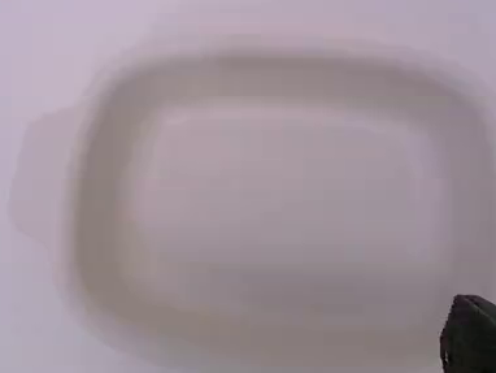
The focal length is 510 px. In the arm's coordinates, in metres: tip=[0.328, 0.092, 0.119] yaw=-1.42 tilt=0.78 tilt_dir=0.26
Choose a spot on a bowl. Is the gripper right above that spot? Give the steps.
Bowl: pixel (283, 203)
Where the gripper would land: (241, 318)
Error right in the image ~ 0.023 m
Error up in the image ~ 0.054 m
Image right, in the arm's axes = (cos(yaw), sin(yaw)) = (cos(-1.42), sin(-1.42)) = (0.150, -0.989)
Image up, in the arm's axes = (-sin(yaw), cos(yaw)) = (0.989, 0.150)
Move = error right * image right + error up * image up = 0.023 * (0.150, -0.989) + 0.054 * (0.989, 0.150) = (0.057, -0.015) m
Goal = tip + move = (0.328, 0.092) + (0.057, -0.015) = (0.385, 0.077) m
Distance to move = sqrt(0.057**2 + (-0.015)**2) = 0.059 m
Lined up (within 0.02 m)? 0.059 >= 0.02, so no
